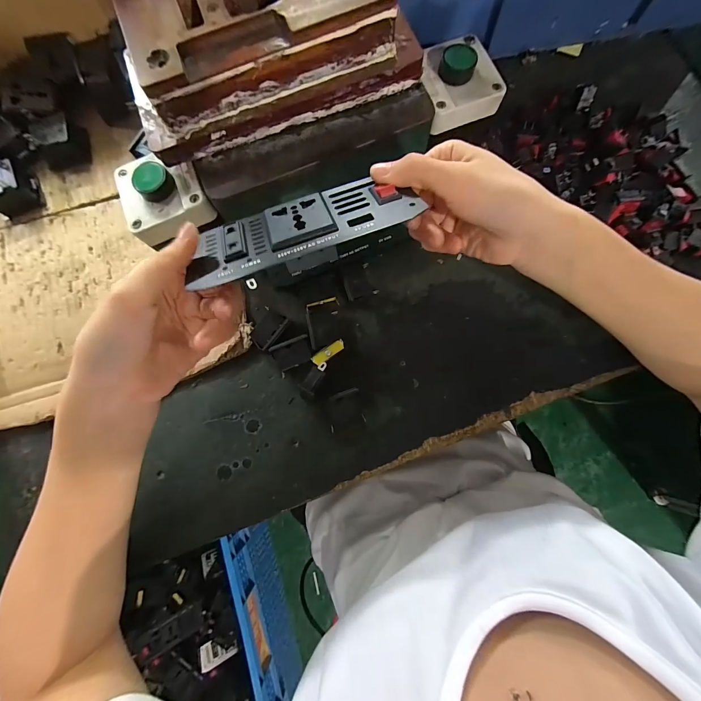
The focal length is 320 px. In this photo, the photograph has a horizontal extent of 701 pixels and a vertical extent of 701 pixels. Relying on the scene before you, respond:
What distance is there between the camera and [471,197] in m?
0.19

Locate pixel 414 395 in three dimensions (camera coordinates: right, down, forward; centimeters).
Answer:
(5.5, 3.9, 27.6)

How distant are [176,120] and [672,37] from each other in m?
0.49

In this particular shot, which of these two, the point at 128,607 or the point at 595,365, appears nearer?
the point at 595,365

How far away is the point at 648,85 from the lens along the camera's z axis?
305mm

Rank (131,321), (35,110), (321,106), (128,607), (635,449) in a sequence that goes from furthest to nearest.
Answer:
(635,449) > (128,607) > (35,110) > (321,106) > (131,321)

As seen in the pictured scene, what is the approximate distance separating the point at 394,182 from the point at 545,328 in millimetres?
184

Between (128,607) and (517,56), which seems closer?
(517,56)

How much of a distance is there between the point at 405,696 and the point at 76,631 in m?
0.21

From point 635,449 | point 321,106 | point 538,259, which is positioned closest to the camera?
point 538,259

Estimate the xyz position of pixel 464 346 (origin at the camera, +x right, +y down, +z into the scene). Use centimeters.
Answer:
(10.2, -0.3, 28.3)

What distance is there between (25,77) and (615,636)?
620 millimetres

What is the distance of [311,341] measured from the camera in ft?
0.91

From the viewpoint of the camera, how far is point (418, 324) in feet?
0.95

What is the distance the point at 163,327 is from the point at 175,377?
3.4 centimetres

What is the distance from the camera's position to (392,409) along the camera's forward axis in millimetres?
273

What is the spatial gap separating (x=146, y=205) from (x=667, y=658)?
41.9 cm

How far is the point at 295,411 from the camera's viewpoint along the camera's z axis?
278 mm

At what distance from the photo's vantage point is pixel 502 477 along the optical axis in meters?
0.34

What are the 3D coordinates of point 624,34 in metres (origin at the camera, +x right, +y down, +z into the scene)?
(0.272, -0.314, 0.316)

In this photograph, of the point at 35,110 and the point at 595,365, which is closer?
the point at 595,365

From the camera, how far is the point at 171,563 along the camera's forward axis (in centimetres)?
74.3

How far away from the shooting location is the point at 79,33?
321 mm
